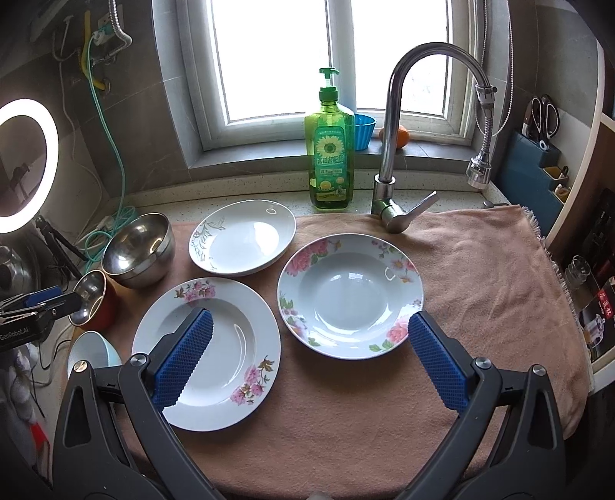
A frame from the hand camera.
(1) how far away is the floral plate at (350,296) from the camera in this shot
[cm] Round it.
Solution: 30cm
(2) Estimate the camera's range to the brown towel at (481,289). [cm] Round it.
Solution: 28cm
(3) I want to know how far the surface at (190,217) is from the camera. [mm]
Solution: 515mm
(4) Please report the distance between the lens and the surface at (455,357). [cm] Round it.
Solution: 7cm
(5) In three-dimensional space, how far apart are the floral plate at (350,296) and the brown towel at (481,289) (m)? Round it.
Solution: 0.21m
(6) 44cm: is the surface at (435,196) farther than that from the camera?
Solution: no
